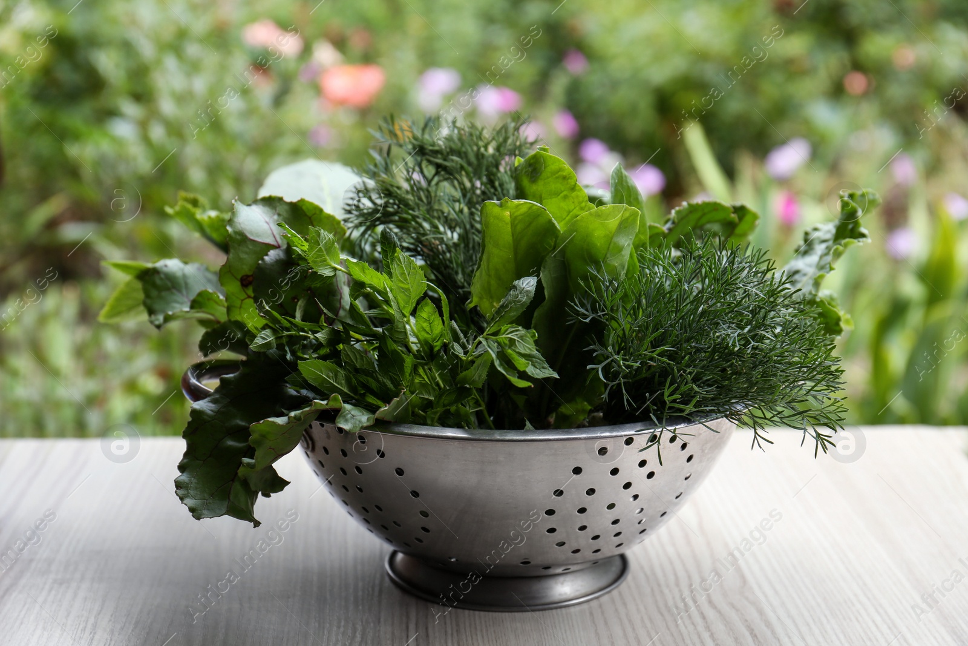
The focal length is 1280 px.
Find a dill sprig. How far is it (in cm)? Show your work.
Pixel: (714, 344)
Opposite edges: (578, 299), (841, 387)
Span in the image = √((841 − 578)² + (387 − 299)²) = 277 px
Actual span ≈ 14.1 cm
Depth = focal length × actual span / span in the image = 1280 × 14.1 / 277 = 65.2 cm
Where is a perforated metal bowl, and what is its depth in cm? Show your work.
Pixel: (511, 504)
Opposite edges: (343, 507), (697, 486)
Span in the image = √((697 − 343)² + (507 − 486)²) = 355 px
Actual span ≈ 18.4 cm
Depth = focal length × actual span / span in the image = 1280 × 18.4 / 355 = 66.3 cm
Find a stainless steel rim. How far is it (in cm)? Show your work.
Pixel: (453, 433)
Opposite edges: (182, 387), (716, 418)
Span in the image = √((716 − 182)² + (418 − 387)²) = 535 px
Actual span ≈ 26.2 cm
Depth = focal length × actual span / span in the image = 1280 × 26.2 / 535 = 62.7 cm
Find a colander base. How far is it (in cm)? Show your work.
Pixel: (504, 586)
Opposite edges: (390, 578), (617, 586)
Span in the image = √((617 − 390)² + (586 − 578)²) = 227 px
Actual span ≈ 12.6 cm
Depth = focal length × actual span / span in the image = 1280 × 12.6 / 227 = 71.0 cm
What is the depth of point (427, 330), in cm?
63.5
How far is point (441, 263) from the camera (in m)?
0.73
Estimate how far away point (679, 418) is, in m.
0.66
